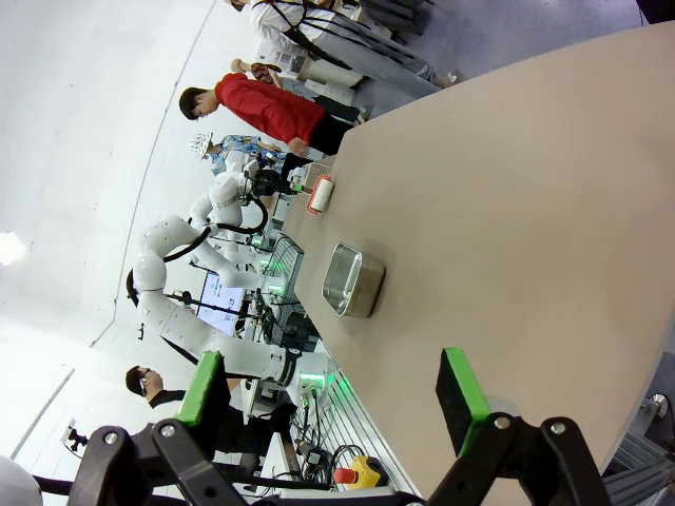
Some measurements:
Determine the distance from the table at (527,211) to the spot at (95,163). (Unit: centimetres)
Approximately 495.5 centimetres.
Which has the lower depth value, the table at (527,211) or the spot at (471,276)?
The table at (527,211).
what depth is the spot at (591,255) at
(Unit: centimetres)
Approximately 30.5 centimetres.
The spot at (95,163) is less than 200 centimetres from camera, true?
Nope.
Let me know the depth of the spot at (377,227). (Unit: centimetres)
Approximately 80.2 centimetres.
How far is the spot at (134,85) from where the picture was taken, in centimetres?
Approximately 395.7 centimetres.
